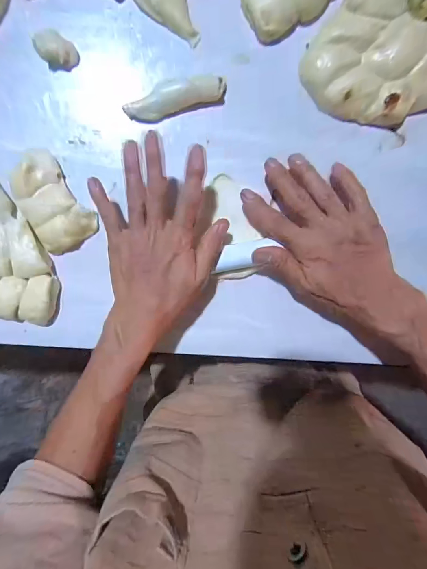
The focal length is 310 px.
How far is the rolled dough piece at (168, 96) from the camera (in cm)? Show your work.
Endpoints: (125, 113), (226, 80)
Real size ≈ 10.2 cm
Apparent size = √((226 - 125)² + (113 - 80)²) = 106 px
Distance = focal length × real size / apparent size = 310 × 10.2 / 106 = 29.8 cm
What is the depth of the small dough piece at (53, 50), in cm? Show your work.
Endpoints: (39, 31), (72, 69)
Real size ≈ 4.8 cm
Apparent size = √((72 - 39)² + (69 - 31)²) = 50 px
Distance = focal length × real size / apparent size = 310 × 4.8 / 50 = 29.8 cm
